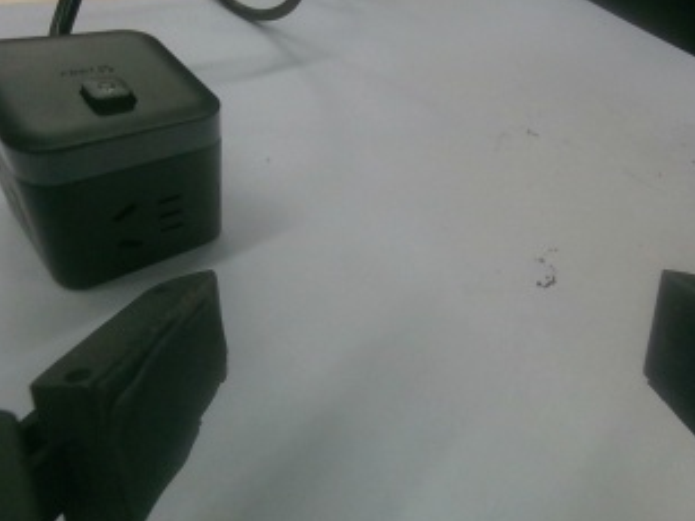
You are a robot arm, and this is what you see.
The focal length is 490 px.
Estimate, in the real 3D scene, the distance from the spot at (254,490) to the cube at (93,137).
They're about 0.106 metres apart.

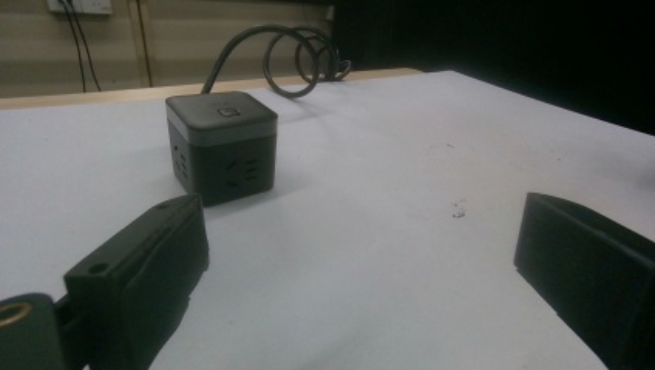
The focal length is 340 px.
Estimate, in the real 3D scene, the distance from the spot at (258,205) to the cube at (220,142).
They're about 0.052 metres apart.

